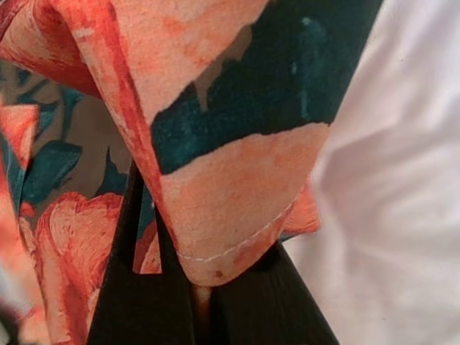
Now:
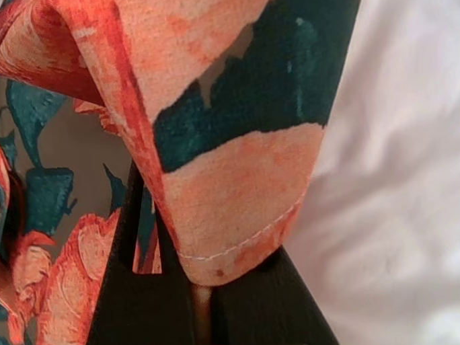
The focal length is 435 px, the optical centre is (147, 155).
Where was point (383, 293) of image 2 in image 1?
[433, 236]
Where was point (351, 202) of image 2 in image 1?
[411, 155]
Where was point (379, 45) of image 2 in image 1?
[452, 10]
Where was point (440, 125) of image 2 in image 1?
out of view
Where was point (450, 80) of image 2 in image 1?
out of view
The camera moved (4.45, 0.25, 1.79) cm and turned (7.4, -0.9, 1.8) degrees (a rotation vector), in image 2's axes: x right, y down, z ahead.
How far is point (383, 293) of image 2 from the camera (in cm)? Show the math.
Match in image 1: (433, 236)
Lens distortion: small
Without the rotation = (433, 236) rotated by (-7.4, 0.9, -1.8) degrees = (456, 287)
Disparity in x = 456 - 383 = 73 px
Pixels from centre = 456 - 147 = 309 px
Depth = (focal length · move right - pixels from centre · move ahead) / disparity = (435 · 4.45 - 309 · 1.79) / 73 = (1935.75 - 553.11) / 73 = 1382.64 / 73 = 18.9 cm
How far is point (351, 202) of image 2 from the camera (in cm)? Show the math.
Match in image 1: (411, 155)
Lens distortion: small
Without the rotation = (411, 155) rotated by (-7.4, 0.9, -1.8) degrees = (423, 203)
Disparity in x = 423 - 351 = 72 px
Pixels from centre = 423 - 147 = 276 px
Depth = (focal length · move right - pixels from centre · move ahead) / disparity = (435 · 4.45 - 276 · 1.79) / 72 = (1935.75 - 494.04) / 72 = 1441.71 / 72 = 20.0 cm
